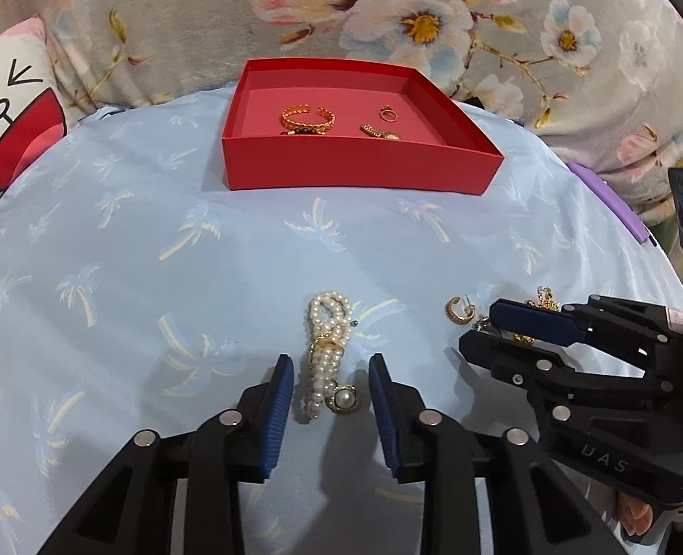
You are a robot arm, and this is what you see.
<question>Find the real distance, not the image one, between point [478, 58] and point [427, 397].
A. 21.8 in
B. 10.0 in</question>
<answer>A. 21.8 in</answer>
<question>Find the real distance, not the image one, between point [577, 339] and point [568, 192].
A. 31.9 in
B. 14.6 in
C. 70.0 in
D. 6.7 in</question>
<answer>B. 14.6 in</answer>
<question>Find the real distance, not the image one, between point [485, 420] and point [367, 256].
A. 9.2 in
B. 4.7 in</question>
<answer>B. 4.7 in</answer>
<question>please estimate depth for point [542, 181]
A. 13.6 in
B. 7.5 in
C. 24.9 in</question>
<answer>A. 13.6 in</answer>
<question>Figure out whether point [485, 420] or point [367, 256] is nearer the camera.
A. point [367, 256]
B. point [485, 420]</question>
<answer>B. point [485, 420]</answer>
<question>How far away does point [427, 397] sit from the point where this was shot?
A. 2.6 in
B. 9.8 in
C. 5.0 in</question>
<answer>C. 5.0 in</answer>
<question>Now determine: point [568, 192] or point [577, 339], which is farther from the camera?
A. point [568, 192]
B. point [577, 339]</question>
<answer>A. point [568, 192]</answer>
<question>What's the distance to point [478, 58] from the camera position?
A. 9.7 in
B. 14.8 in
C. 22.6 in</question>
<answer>B. 14.8 in</answer>
